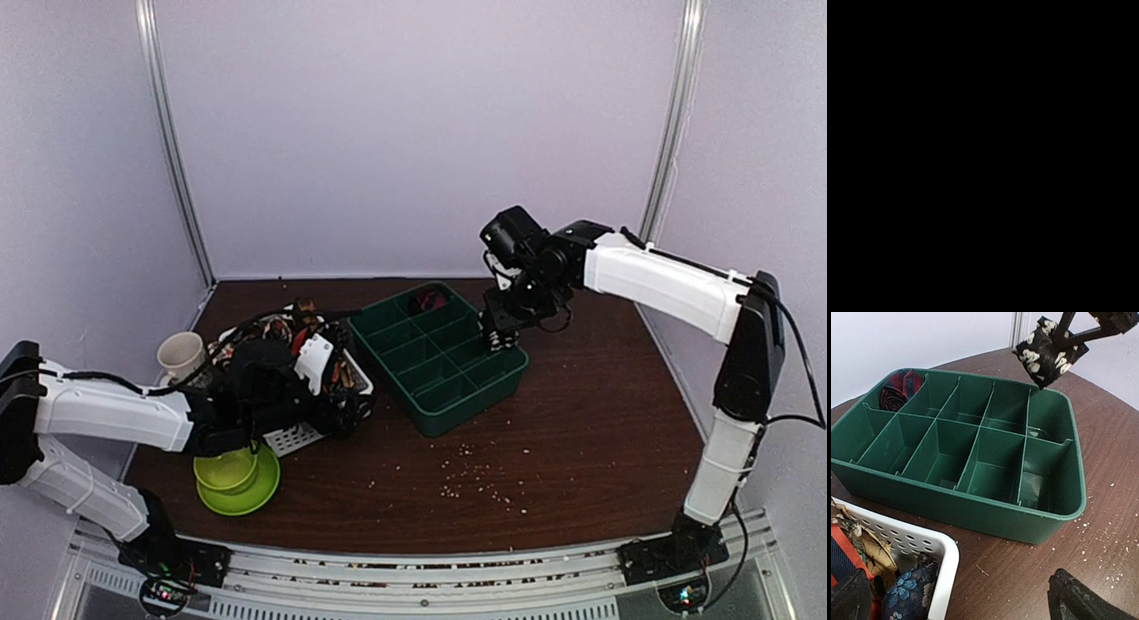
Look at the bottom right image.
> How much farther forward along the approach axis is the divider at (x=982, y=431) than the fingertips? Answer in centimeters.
20.5
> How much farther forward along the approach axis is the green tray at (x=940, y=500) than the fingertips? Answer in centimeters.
11.0
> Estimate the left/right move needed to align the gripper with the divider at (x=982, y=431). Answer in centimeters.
2.9 right
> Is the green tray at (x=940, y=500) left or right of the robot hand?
left
